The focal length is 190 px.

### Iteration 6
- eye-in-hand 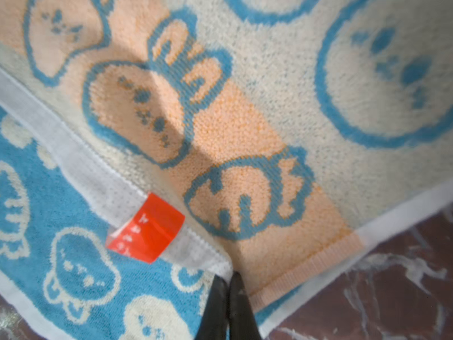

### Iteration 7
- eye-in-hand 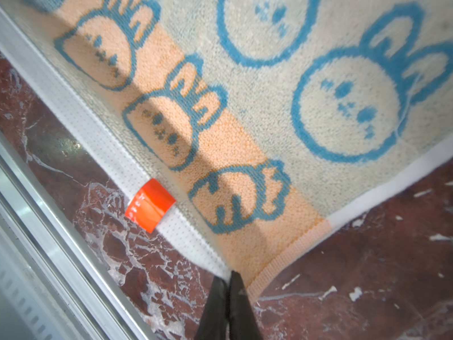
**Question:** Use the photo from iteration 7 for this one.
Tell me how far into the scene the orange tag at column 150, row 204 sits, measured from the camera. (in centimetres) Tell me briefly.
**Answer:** 9.0 cm.


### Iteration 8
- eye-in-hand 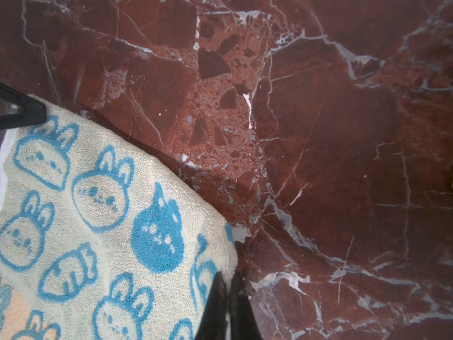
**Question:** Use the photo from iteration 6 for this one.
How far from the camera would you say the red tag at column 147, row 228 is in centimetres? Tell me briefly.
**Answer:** Around 8.1 cm.

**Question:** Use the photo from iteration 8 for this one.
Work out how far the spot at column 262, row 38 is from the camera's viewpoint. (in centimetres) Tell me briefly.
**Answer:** Roughly 15.4 cm.

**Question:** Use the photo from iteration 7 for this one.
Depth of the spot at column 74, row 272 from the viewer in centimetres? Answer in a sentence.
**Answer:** The spot at column 74, row 272 sits about 17.0 cm away.

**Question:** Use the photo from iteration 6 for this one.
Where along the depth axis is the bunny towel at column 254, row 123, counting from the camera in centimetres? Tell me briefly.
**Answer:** Somewhere near 8.2 cm.

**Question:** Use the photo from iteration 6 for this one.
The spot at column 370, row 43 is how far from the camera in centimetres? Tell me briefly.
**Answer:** About 7.3 cm.

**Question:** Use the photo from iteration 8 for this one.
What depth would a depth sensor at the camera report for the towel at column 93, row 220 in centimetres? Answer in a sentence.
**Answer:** The depth is 16.3 cm.

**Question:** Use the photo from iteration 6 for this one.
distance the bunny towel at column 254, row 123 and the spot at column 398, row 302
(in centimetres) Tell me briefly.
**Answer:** Best guess: 10.3 cm.

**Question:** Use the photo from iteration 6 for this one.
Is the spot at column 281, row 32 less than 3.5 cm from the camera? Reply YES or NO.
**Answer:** NO.

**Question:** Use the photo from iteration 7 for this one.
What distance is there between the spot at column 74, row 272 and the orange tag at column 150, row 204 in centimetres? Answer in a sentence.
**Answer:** My estimate is 14.7 cm.

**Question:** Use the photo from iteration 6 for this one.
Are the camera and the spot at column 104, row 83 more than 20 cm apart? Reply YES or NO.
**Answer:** NO.

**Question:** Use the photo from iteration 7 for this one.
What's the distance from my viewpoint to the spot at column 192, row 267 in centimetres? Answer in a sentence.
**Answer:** It's 13.7 cm away.

